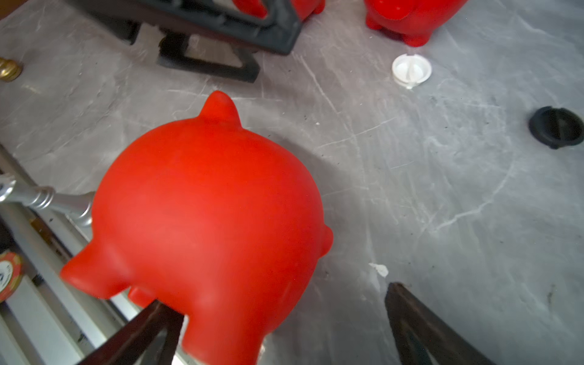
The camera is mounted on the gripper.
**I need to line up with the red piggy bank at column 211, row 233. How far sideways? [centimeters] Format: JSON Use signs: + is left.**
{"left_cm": 2.6}

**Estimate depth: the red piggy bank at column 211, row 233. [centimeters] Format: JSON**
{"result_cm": 7.2}

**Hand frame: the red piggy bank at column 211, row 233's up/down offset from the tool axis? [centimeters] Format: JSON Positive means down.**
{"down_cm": -4.0}

